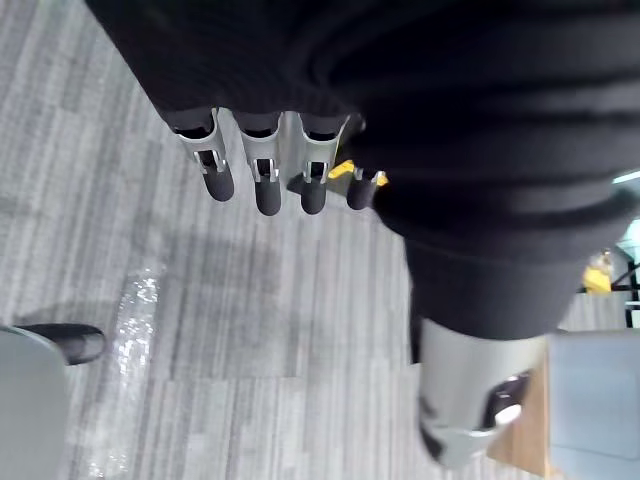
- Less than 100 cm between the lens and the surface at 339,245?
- Yes
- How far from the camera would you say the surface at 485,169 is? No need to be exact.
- About 8 cm
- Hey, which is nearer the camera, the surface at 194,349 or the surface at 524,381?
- The surface at 524,381
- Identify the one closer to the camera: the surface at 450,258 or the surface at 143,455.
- The surface at 450,258
